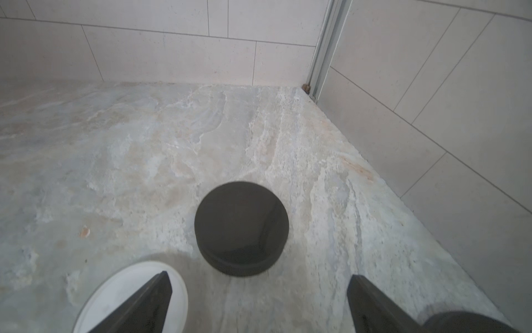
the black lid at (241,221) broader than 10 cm No.
